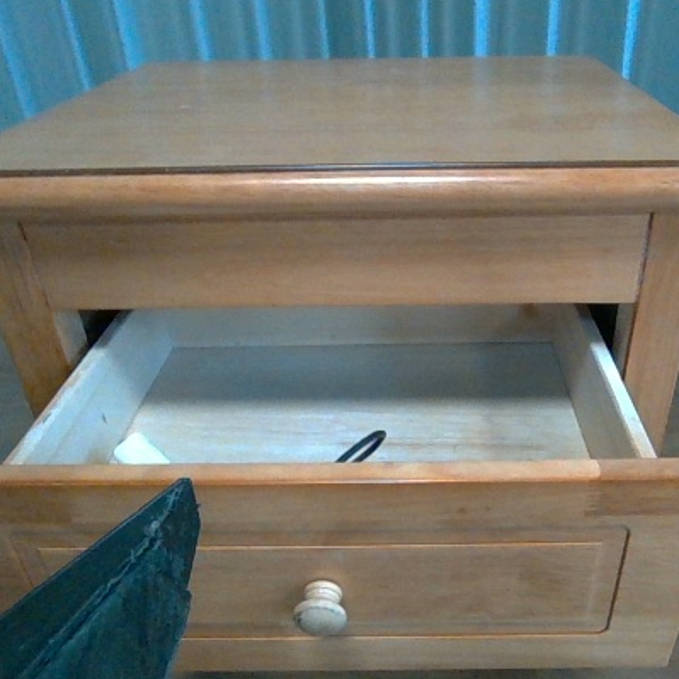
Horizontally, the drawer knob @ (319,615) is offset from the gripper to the left.
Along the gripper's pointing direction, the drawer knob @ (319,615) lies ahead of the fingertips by 5.5 in.
